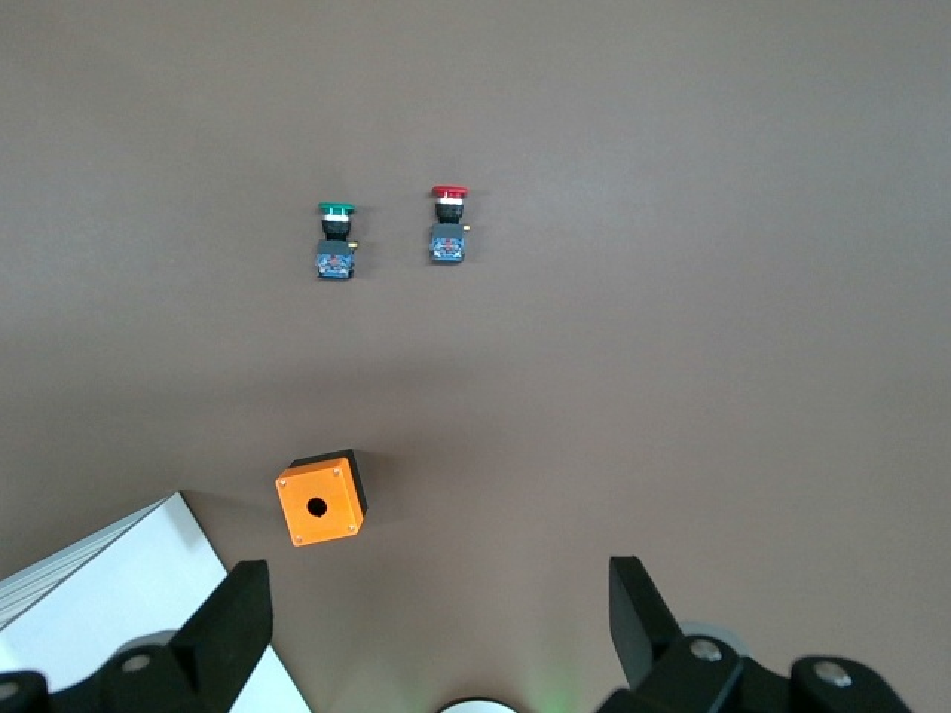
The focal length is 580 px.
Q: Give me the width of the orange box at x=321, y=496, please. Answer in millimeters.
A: Maybe 84 millimeters.
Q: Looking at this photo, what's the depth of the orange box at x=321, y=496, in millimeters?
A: That's 611 millimeters.
